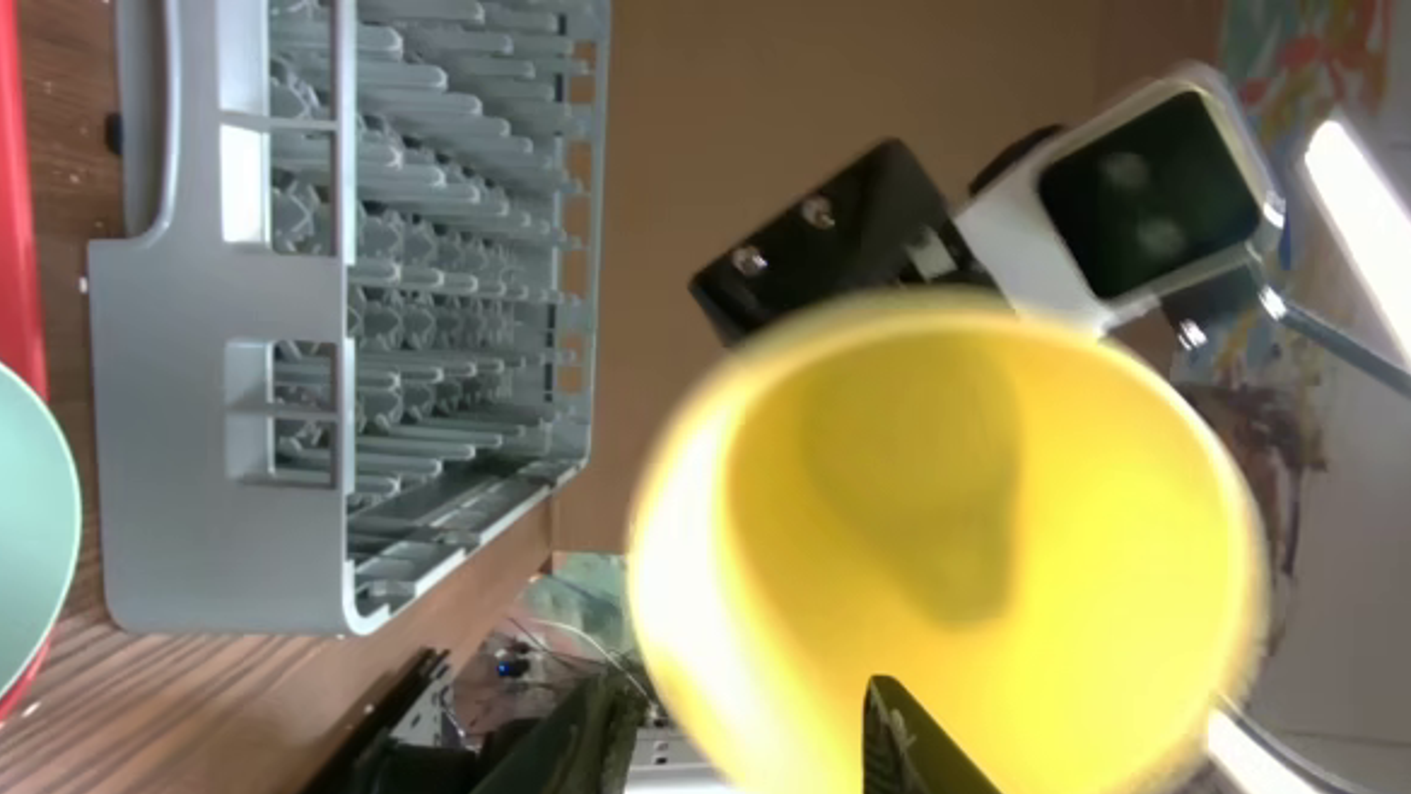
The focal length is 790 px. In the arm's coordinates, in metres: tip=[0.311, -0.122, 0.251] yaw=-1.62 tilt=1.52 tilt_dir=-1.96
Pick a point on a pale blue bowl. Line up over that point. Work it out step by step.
Pale blue bowl: at (25, 469)
Spot straight below the gripper: left of the image
Gap right in the image ≈ 0.105 m
Gap up in the image ≈ -0.092 m
Image right, in the arm's axes = (cos(yaw), sin(yaw)) = (cos(-1.62), sin(-1.62)) = (-0.049, -0.999)
Image up, in the arm's axes = (-sin(yaw), cos(yaw)) = (0.999, -0.049)
Move = gap right * image right + gap up * image up = 0.105 * (-0.049, -0.999) + (-0.092) * (0.999, -0.049) = (-0.097, -0.100) m
Goal = tip + move = (0.311, -0.122) + (-0.097, -0.100) = (0.214, -0.222) m
Length of the move = sqrt((-0.097)^2 + (-0.100)^2) = 0.139 m
Lined up before moving (within 0.02 m)? 0.139 >= 0.02, so no
